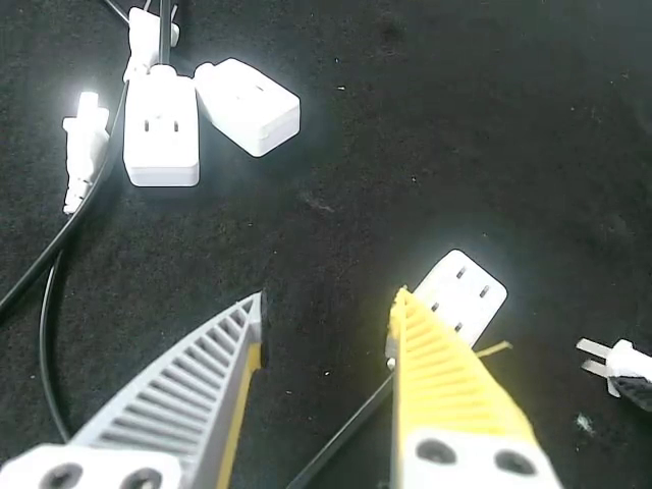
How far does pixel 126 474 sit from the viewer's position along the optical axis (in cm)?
6.7

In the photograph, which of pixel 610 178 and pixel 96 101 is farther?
pixel 610 178

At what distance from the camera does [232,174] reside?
22.7 centimetres

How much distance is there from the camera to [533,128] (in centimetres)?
27.8

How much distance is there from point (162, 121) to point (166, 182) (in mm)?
28

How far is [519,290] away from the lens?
0.722 ft

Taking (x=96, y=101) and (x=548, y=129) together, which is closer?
(x=96, y=101)

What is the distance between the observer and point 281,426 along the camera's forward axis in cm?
17.4

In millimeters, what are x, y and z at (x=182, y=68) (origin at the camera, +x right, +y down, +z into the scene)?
(-72, -93, 257)

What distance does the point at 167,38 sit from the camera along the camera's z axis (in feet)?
0.81

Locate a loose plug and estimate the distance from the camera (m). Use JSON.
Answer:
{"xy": [83, 143], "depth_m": 0.202}

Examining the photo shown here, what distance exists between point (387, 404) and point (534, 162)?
0.542 feet

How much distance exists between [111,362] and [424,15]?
286mm

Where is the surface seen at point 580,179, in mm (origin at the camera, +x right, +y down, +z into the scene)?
(151, -33, 263)

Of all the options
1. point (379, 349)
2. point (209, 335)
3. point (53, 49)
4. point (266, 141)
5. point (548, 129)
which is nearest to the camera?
point (209, 335)

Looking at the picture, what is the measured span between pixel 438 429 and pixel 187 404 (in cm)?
4.6

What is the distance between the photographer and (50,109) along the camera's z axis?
0.23 m

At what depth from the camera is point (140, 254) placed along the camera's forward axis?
0.20m
